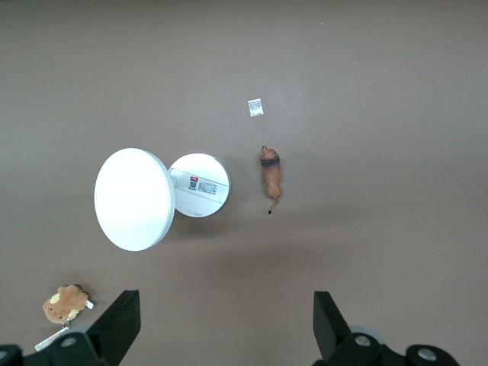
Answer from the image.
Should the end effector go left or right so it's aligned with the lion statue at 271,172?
It's right for the lion statue at 271,172.
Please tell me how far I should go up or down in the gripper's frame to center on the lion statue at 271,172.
Shift 2.2 inches up.
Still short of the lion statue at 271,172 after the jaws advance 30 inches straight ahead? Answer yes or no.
No.
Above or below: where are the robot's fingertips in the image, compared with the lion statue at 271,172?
In the image, the robot's fingertips are below the lion statue at 271,172.
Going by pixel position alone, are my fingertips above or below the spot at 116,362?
In the 2D image, the fingertips are above the spot at 116,362.
